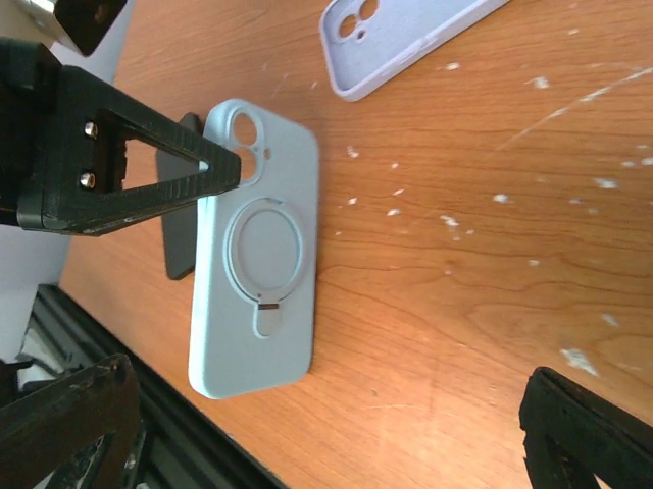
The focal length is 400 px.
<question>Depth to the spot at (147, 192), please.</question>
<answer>Along the camera's viewing axis, the spot at (147, 192) is 17.3 cm out.</answer>
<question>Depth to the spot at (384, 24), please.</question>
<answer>Along the camera's viewing axis, the spot at (384, 24) is 24.3 cm out.</answer>
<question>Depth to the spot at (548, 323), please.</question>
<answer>Along the camera's viewing axis, the spot at (548, 323) is 16.3 cm out.</answer>
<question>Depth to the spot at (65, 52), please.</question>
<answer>Along the camera's viewing axis, the spot at (65, 52) is 56.0 cm out.</answer>
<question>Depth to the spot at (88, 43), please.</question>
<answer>Along the camera's viewing axis, the spot at (88, 43) is 18.8 cm out.</answer>
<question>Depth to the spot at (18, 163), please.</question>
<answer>Along the camera's viewing axis, the spot at (18, 163) is 15.0 cm out.</answer>
